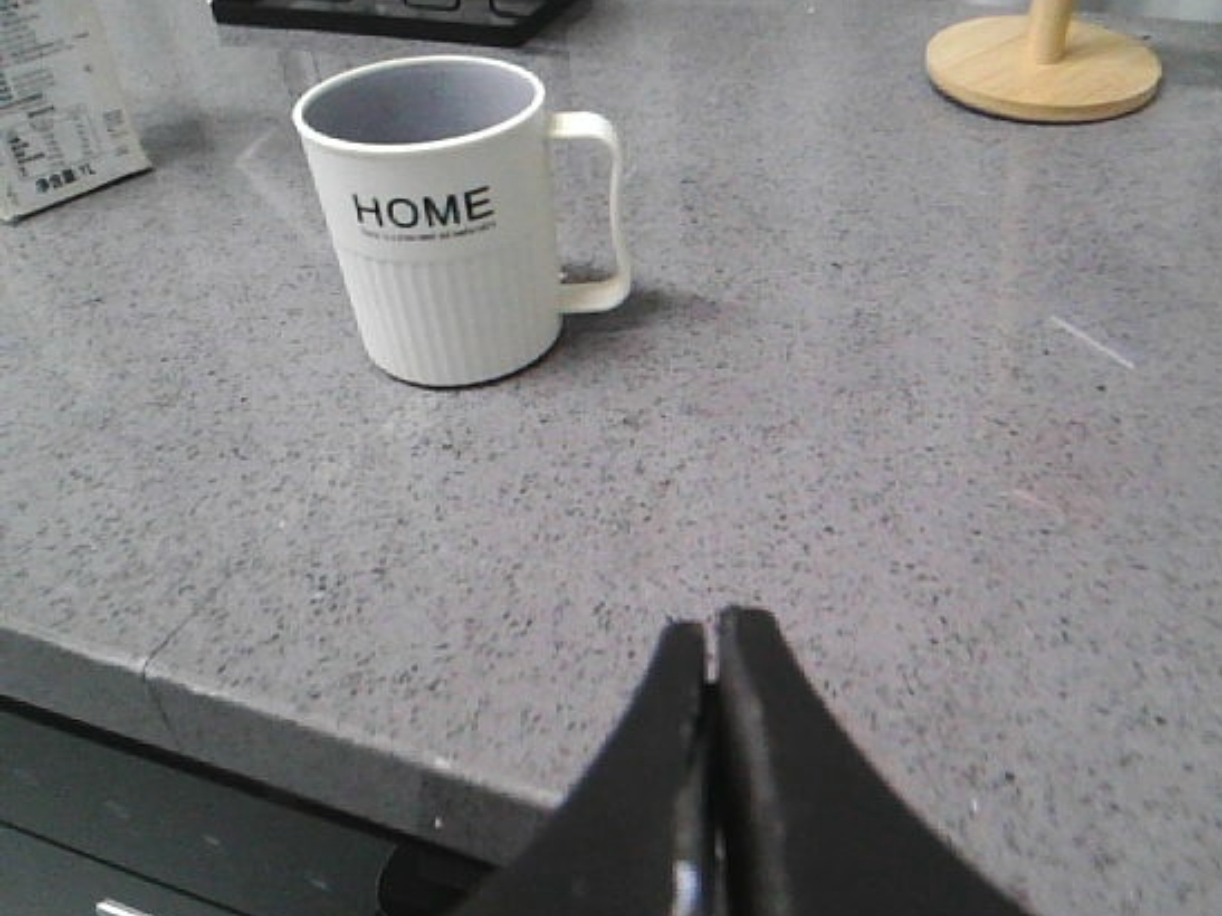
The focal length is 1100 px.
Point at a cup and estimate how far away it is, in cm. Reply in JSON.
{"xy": [430, 148], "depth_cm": 34.0}
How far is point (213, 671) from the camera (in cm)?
30.0
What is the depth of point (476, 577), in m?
0.33
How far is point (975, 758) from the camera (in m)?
0.27
